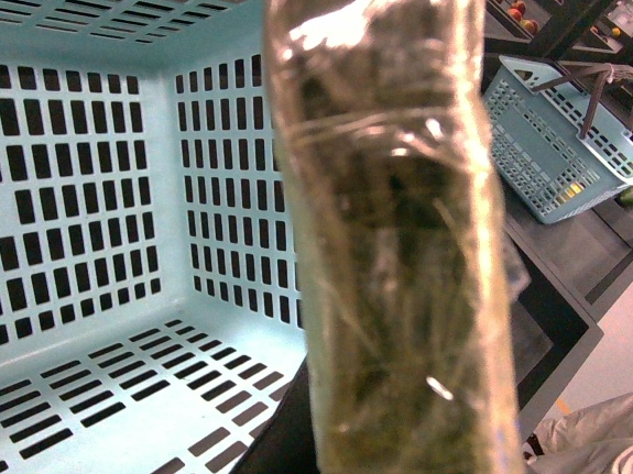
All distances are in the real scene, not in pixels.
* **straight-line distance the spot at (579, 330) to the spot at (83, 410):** 26 inches
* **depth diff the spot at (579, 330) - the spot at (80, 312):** 14 inches
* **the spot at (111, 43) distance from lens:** 10 inches
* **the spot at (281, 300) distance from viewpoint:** 12 inches
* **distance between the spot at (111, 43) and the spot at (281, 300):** 8 inches
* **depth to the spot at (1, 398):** 10 inches
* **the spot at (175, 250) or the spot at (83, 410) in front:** the spot at (83, 410)
